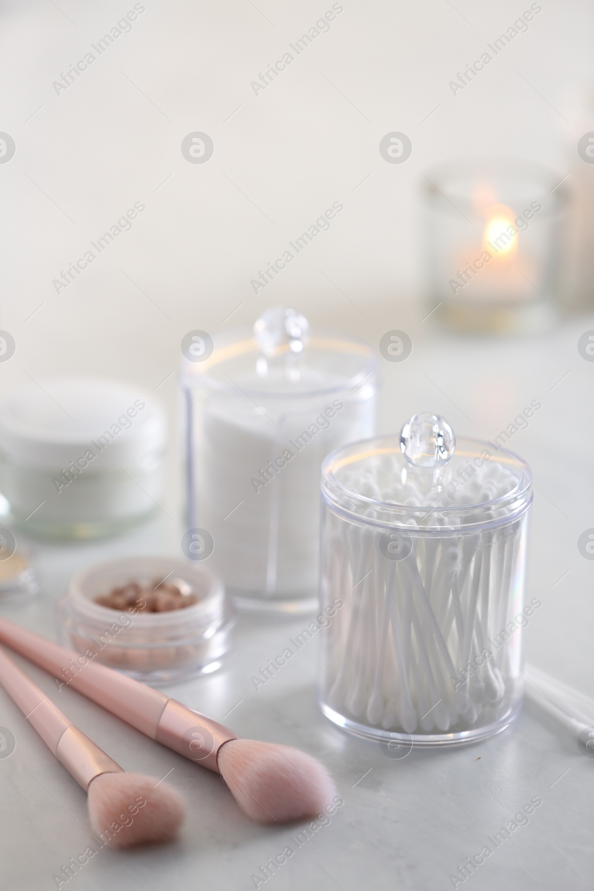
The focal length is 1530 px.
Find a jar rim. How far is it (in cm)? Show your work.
Pixel: (421, 512)
Edges: (322, 482), (532, 498)
Apparent size = √((532 - 322)² + (498 - 482)²) = 211 px
True size ≈ 7.1 cm
Depth = focal length · true size / apparent size = 1530 · 7.1 / 211 = 51.5 cm
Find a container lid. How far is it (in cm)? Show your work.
Pixel: (427, 479)
Edges: (322, 475), (531, 482)
Apparent size = √((531 - 322)² + (482 - 475)²) = 209 px
True size ≈ 7.1 cm
Depth = focal length · true size / apparent size = 1530 · 7.1 / 209 = 52.0 cm
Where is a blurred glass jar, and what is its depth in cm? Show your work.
Pixel: (270, 448)
Edges: (248, 609), (289, 309)
Apparent size = √((289 - 248)² + (609 - 309)²) = 303 px
True size ≈ 12.2 cm
Depth = focal length · true size / apparent size = 1530 · 12.2 / 303 = 61.6 cm
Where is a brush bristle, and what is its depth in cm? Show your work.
Pixel: (274, 780)
Edges: (218, 759), (329, 801)
Apparent size = √((329 - 218)² + (801 - 759)²) = 119 px
True size ≈ 3.8 cm
Depth = focal length · true size / apparent size = 1530 · 3.8 / 119 = 48.9 cm
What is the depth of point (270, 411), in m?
0.61
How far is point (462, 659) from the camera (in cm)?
51.7
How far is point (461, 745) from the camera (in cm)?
52.9
